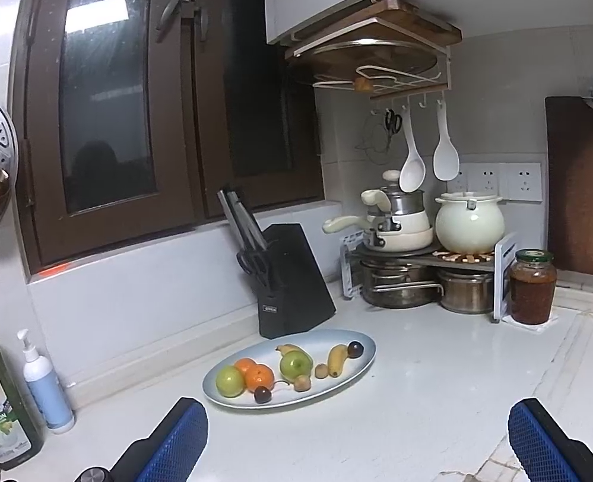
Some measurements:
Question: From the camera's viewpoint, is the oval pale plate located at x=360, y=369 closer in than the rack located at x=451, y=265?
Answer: yes

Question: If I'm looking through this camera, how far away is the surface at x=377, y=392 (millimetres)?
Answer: approximately 507 mm

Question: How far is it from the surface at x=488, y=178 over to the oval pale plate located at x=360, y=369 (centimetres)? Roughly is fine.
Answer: approximately 56 cm

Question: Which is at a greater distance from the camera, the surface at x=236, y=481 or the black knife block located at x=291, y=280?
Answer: the black knife block located at x=291, y=280

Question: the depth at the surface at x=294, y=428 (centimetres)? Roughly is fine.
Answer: approximately 45 cm

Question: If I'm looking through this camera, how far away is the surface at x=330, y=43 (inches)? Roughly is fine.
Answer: approximately 26 in

